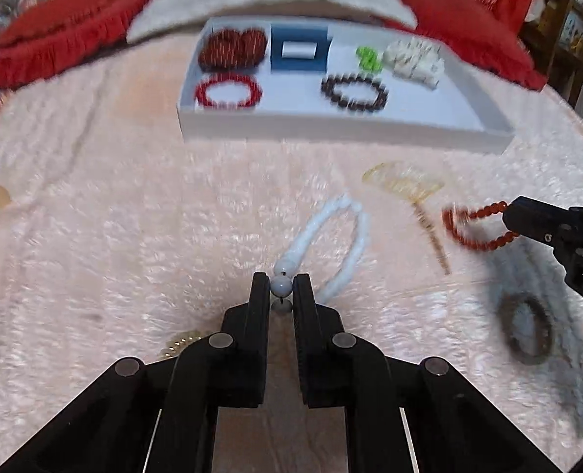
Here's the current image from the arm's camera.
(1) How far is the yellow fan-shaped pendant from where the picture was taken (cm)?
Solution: 22.9 centimeters
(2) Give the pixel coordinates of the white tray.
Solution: (332, 132)
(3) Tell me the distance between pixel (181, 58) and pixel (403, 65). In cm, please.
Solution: 27.0 centimeters
